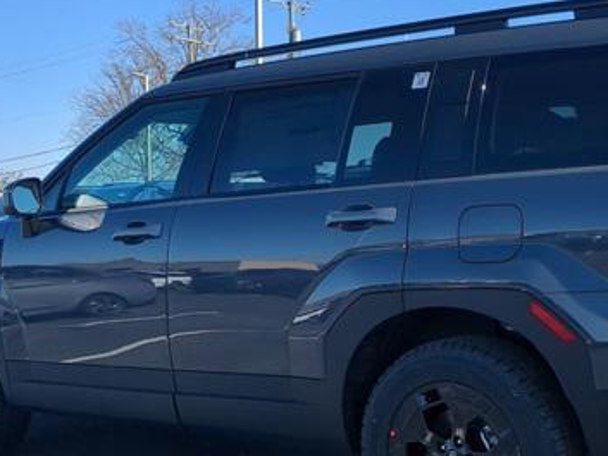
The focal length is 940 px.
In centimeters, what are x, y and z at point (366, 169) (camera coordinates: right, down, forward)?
(26, -24, 388)

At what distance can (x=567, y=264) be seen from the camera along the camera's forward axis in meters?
3.22

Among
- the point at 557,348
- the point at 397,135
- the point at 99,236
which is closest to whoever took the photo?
the point at 557,348

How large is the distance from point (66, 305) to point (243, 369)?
1.20 metres

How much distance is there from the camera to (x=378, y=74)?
4000mm

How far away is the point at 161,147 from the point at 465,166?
1.78 m

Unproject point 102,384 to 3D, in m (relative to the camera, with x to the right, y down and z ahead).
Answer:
(-1.00, 0.78, 4.75)

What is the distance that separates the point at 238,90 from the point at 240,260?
34.7 inches

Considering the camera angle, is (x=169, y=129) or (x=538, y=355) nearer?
(x=538, y=355)

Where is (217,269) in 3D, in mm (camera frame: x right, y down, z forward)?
(-377, 183, 4180)

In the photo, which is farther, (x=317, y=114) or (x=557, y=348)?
(x=317, y=114)

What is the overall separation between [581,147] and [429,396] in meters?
1.10

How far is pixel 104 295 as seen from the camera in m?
4.66

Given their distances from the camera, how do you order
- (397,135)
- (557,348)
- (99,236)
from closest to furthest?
(557,348)
(397,135)
(99,236)

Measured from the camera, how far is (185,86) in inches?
187

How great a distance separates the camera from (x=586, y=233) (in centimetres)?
319

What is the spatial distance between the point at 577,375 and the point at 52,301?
2.83 m

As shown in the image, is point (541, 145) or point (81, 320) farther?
point (81, 320)

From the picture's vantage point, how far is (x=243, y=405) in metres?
4.16

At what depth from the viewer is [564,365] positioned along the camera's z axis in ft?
10.6

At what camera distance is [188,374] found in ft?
14.2

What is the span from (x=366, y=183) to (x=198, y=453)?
2.38 meters

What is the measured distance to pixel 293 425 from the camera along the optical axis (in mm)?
4019
